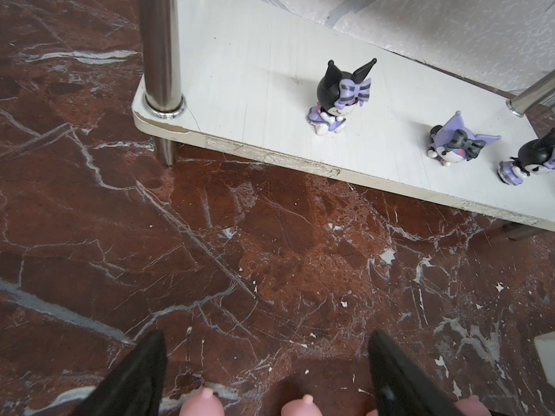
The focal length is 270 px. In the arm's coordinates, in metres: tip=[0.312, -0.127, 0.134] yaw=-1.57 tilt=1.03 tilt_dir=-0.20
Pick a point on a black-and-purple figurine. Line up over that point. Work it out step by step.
Black-and-purple figurine: at (456, 145)
Where the gripper would land: (214, 357)
Gap right in the image ≈ 0.190 m
Gap up in the image ≈ 0.156 m
Image right, in the arm's axes = (cos(yaw), sin(yaw)) = (cos(-1.57), sin(-1.57)) = (0.001, -1.000)
Image up, in the arm's axes = (-sin(yaw), cos(yaw)) = (1.000, 0.001)
Move = gap right · image right + gap up · image up = 0.190 · (0.001, -1.000) + 0.156 · (1.000, 0.001) = (0.156, -0.190) m
Target = tip + move = (0.312, -0.127) + (0.156, -0.190) = (0.468, -0.317) m
Distance to move = √(0.156² + (-0.190)²) = 0.246 m
Lined up already (within 0.02 m)? 0.246 ≥ 0.02, so no
